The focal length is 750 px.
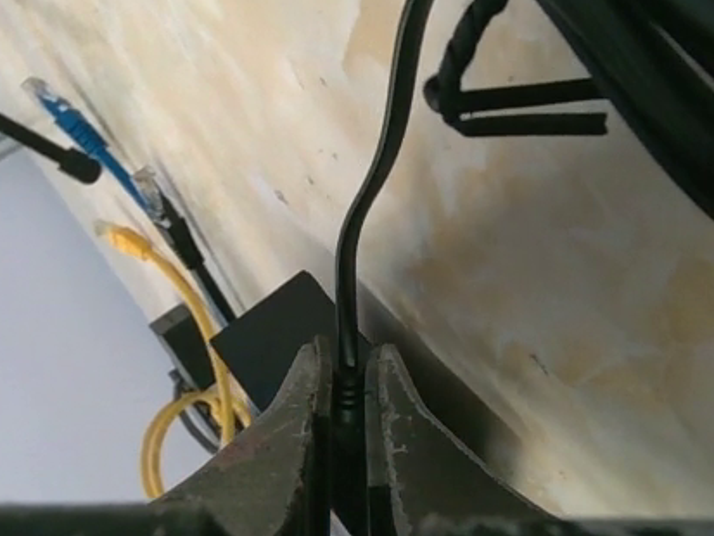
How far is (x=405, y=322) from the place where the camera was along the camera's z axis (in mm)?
163

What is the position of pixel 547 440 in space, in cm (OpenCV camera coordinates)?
(3.5, 3.2, 13.9)

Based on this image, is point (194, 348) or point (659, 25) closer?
point (659, 25)

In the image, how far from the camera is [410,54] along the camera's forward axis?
9.6 centimetres

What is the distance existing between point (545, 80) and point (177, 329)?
416mm

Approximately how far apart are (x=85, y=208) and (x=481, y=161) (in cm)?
63.3

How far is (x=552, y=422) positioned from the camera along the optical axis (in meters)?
0.132

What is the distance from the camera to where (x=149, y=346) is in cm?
93.8

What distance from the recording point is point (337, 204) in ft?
0.510

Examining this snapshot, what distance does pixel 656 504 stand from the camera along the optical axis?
117 millimetres

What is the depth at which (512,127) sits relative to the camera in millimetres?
88

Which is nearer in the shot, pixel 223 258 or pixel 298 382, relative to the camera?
pixel 298 382

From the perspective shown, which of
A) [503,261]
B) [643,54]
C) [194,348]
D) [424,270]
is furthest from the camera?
[194,348]

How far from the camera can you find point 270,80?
0.145 m

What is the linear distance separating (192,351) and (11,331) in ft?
1.743

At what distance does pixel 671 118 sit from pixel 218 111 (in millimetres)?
139

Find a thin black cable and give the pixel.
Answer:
[388, 146]

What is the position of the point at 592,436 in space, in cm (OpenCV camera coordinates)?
(3.9, 2.8, 12.3)

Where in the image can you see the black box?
(274, 327)
